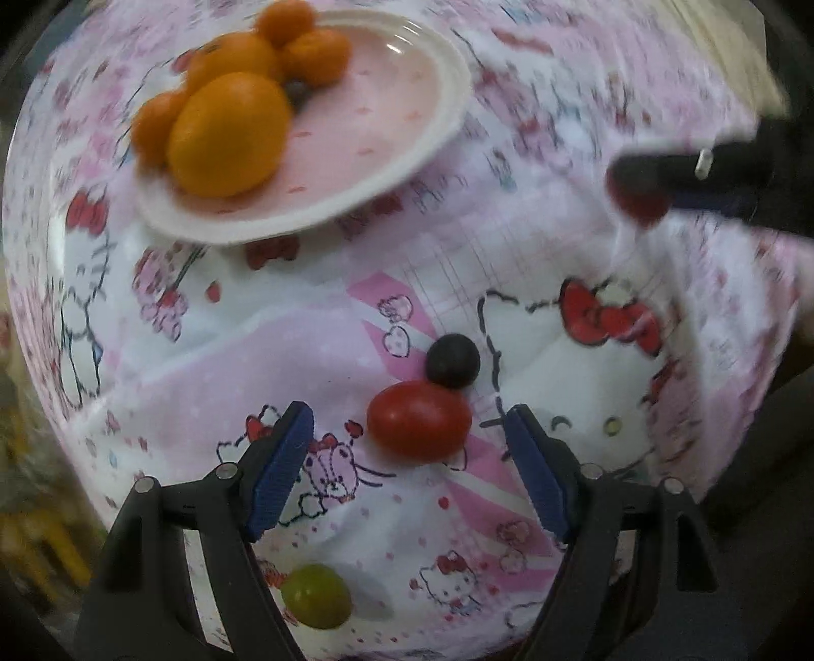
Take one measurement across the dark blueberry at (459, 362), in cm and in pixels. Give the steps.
Actual size ≈ 2.2 cm
Endpoints: (426, 354), (480, 368)
Size in the image = √((480 − 426)² + (368 − 354)²) = 56 px
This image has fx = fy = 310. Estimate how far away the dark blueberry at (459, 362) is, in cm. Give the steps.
Distance = focal length × actual size ÷ size in the image = 310 × 2.2 ÷ 56 = 12.2 cm
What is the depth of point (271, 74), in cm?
12.4
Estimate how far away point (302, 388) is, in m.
0.124
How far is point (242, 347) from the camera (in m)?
0.123
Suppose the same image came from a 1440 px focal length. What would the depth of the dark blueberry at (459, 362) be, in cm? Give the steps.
Distance = focal length × actual size ÷ size in the image = 1440 × 2.2 ÷ 56 = 56.6 cm
